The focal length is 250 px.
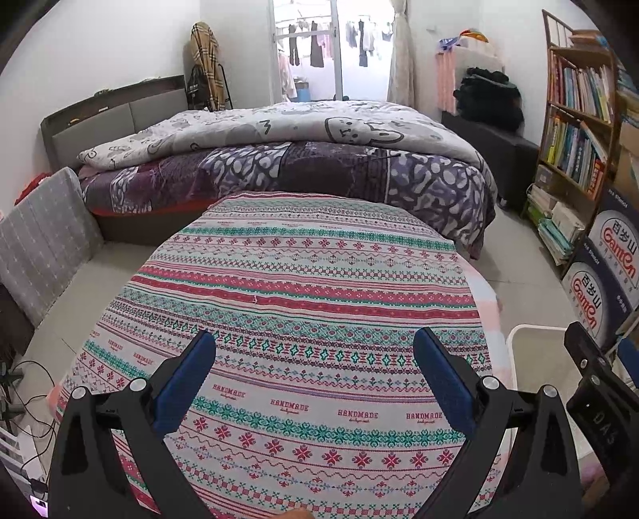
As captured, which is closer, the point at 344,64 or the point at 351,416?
the point at 351,416

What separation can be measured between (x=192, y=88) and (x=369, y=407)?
2.707m

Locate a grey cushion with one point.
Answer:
(44, 231)

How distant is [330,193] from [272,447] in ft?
1.721

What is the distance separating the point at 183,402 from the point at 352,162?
1.889 feet

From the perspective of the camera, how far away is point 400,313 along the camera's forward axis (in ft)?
1.004

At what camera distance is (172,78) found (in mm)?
1522

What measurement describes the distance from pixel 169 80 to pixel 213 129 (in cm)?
181.1

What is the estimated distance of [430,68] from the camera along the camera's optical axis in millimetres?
1601

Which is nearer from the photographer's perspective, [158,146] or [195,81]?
[158,146]

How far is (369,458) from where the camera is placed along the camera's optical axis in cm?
17.6

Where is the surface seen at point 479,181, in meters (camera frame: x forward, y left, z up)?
(0.499, -0.421, 0.213)

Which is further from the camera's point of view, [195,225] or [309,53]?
[309,53]

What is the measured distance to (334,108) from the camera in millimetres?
1091

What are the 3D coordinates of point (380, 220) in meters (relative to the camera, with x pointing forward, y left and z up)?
(0.468, -0.129, 0.087)

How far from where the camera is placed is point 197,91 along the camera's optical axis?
176.7 centimetres

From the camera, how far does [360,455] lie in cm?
17.9

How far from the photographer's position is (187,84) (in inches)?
67.43

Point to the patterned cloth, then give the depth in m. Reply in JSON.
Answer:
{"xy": [303, 279], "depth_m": 0.361}
